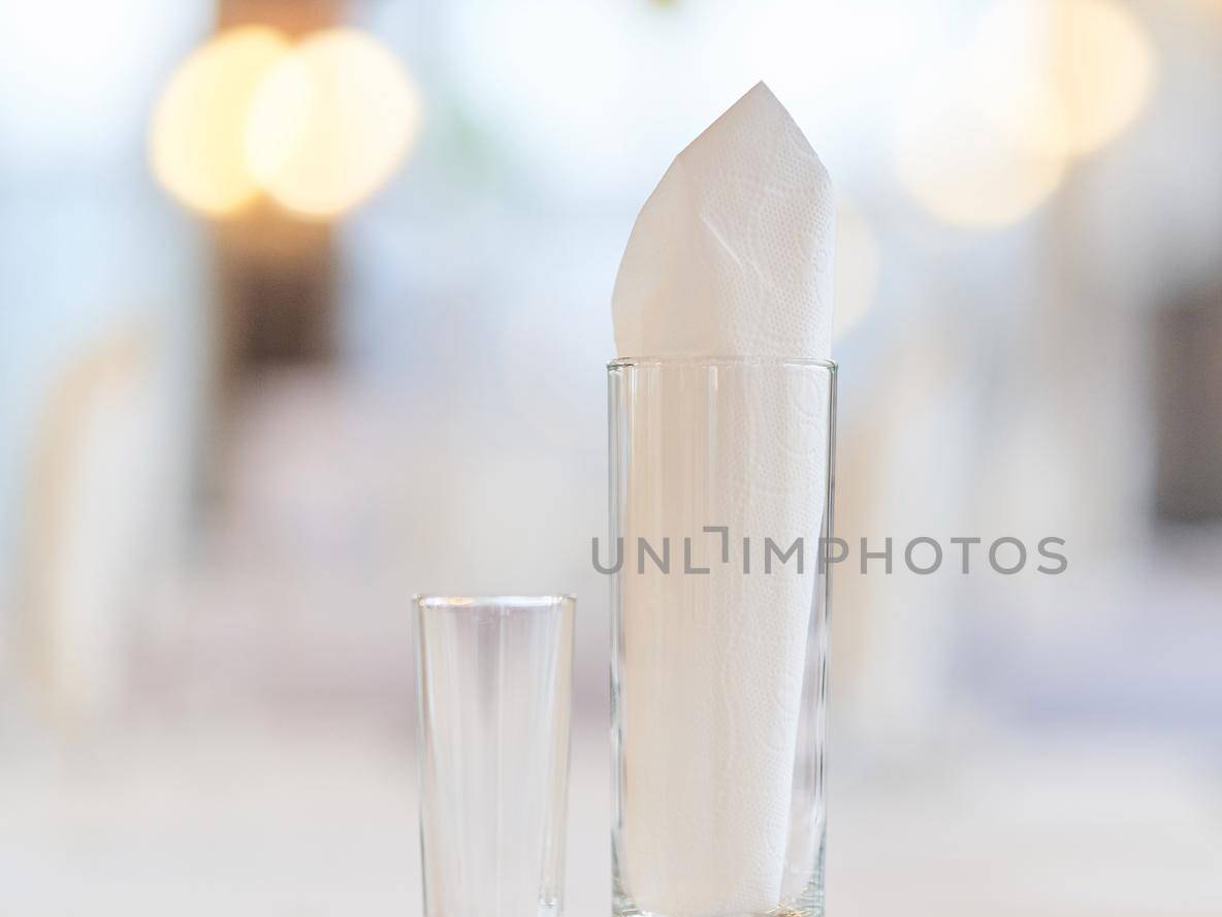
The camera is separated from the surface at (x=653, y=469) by 64.9 cm.
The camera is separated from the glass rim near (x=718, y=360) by 64.8 cm.
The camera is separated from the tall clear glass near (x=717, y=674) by 64.8 cm.
